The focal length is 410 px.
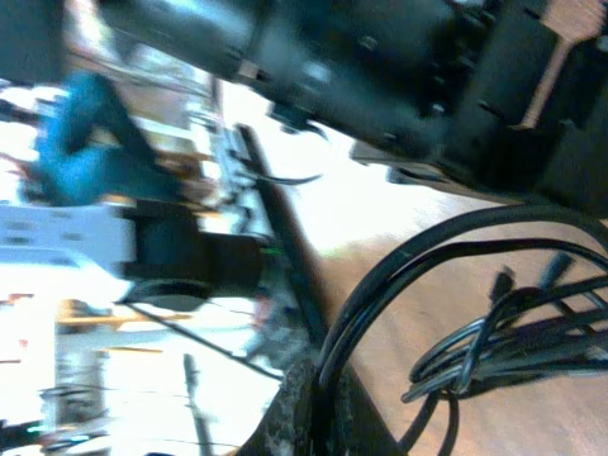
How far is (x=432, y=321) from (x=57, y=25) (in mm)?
275

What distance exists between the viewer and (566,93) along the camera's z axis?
10.3 centimetres

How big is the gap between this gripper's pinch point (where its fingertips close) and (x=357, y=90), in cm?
8.3

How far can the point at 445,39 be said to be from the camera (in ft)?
0.396

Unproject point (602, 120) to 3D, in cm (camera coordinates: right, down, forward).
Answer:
(7.2, -2.6, 9.4)

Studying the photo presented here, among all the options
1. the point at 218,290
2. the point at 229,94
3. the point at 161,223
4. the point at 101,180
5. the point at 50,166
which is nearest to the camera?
the point at 161,223

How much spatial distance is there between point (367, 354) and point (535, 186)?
0.268 meters

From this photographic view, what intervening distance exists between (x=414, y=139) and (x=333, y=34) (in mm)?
41

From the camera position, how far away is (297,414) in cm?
6.6

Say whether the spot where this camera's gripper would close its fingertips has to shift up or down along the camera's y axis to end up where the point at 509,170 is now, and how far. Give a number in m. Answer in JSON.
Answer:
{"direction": "up", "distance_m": 0.051}

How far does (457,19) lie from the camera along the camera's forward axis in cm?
12.0

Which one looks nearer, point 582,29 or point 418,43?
point 418,43

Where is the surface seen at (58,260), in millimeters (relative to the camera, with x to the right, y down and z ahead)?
(-165, 22, 286)

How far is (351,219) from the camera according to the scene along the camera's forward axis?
0.373 metres

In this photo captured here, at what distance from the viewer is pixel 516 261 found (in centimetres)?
25.4

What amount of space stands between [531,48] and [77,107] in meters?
1.964

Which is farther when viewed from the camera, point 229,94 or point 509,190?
point 229,94

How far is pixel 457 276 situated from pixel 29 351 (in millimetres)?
1872

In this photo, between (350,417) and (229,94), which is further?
(229,94)

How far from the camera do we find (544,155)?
10.3 cm

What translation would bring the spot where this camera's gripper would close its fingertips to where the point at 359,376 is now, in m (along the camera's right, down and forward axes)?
(0.042, 0.093, 0.254)

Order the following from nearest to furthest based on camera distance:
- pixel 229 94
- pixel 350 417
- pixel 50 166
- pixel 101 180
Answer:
pixel 350 417 < pixel 229 94 < pixel 101 180 < pixel 50 166

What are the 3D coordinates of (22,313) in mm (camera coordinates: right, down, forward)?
(-1091, 332, 1651)

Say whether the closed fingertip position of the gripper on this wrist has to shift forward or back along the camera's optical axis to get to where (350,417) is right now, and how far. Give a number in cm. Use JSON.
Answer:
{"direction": "back", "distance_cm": 3.0}

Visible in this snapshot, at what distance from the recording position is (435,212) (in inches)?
11.99

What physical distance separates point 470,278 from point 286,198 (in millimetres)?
231

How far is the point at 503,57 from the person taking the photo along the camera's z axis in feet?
0.344
